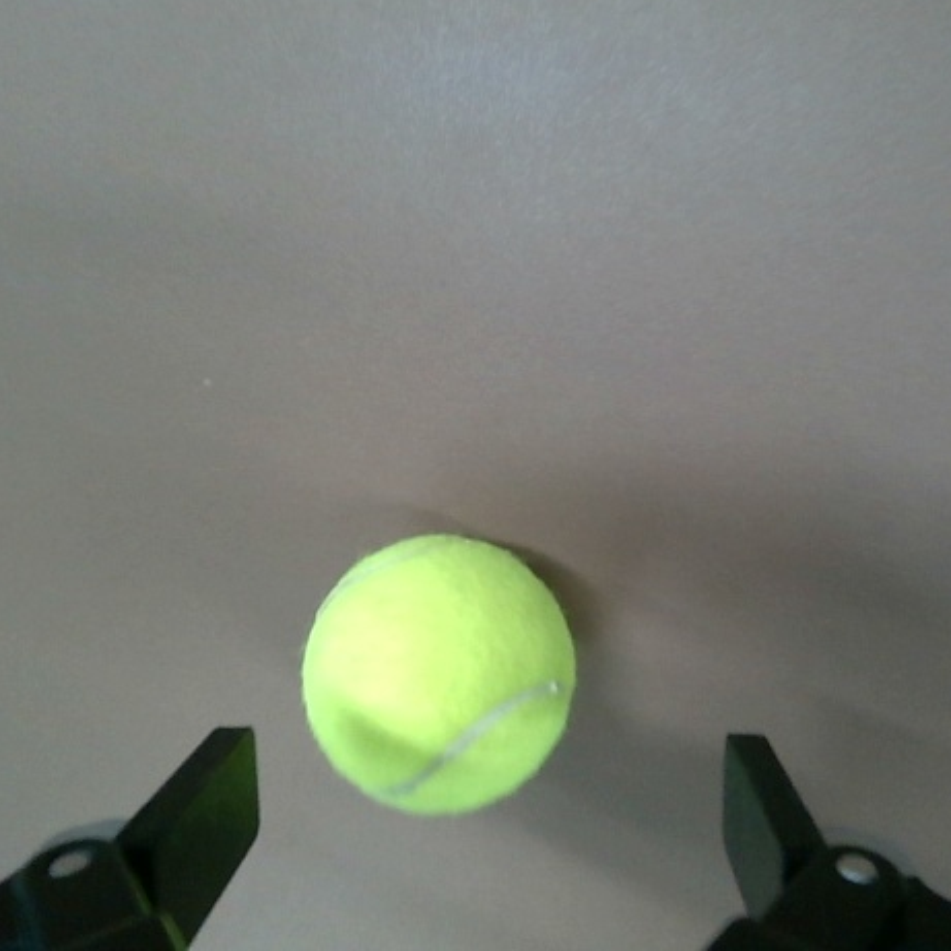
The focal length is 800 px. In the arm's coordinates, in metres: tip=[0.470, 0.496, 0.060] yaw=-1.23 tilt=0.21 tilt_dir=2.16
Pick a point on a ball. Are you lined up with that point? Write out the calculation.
Ball: pixel (436, 673)
Spot straight below the gripper: (497, 749)
Gap right in the picture ≈ -0.009 m
Gap up in the picture ≈ 0.020 m
Picture right, in the arm's axes = (cos(yaw), sin(yaw)) = (cos(-1.23), sin(-1.23)) = (0.334, -0.942)
Picture up, in the arm's axes = (-sin(yaw), cos(yaw)) = (0.942, 0.334)
Move = gap right × picture right + gap up × picture up = -0.009 × (0.334, -0.942) + 0.020 × (0.942, 0.334) = (0.016, 0.015) m
New position = tip + move = (0.470, 0.496) + (0.016, 0.015) = (0.486, 0.511) m
Distance to move = √(0.016² + 0.015²) = 0.022 m
Lined up (within 0.02 m)? 0.022 ≥ 0.02, so no
